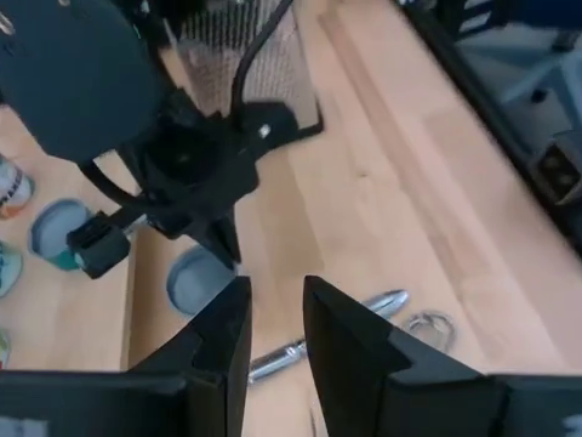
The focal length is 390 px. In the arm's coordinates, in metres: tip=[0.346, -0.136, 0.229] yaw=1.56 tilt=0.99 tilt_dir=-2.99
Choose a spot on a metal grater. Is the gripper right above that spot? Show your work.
Metal grater: pixel (217, 32)
Spot straight below the gripper: (330, 424)
Error right in the picture ~ -0.046 m
Error up in the picture ~ 0.283 m
Picture right, in the arm's axes = (cos(yaw), sin(yaw)) = (cos(1.56), sin(1.56)) = (0.011, 1.000)
Picture up, in the arm's axes = (-sin(yaw), cos(yaw)) = (-1.000, 0.011)
Move = error right * picture right + error up * picture up = -0.046 * (0.011, 1.000) + 0.283 * (-1.000, 0.011) = (-0.284, -0.043) m
Goal = tip + move = (0.346, -0.136) + (-0.284, -0.043) = (0.062, -0.179) m
Distance to move = sqrt((-0.284)**2 + (-0.043)**2) = 0.287 m
Lined up (within 0.02 m)? 0.287 >= 0.02, so no
